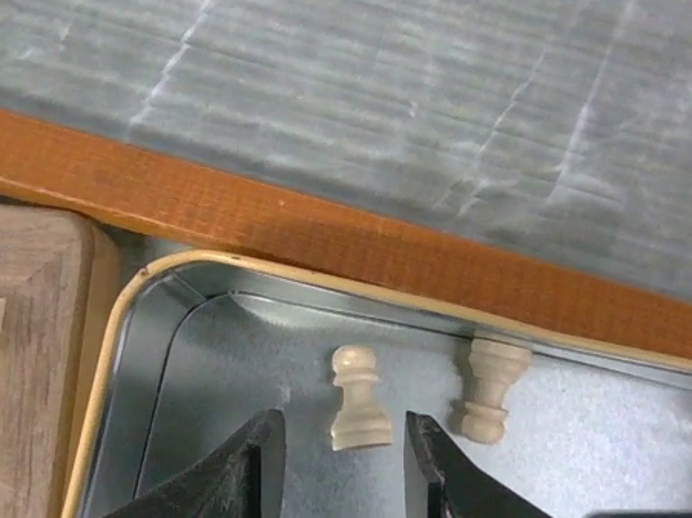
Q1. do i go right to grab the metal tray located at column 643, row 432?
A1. Yes.

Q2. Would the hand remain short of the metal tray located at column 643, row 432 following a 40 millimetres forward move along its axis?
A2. No.

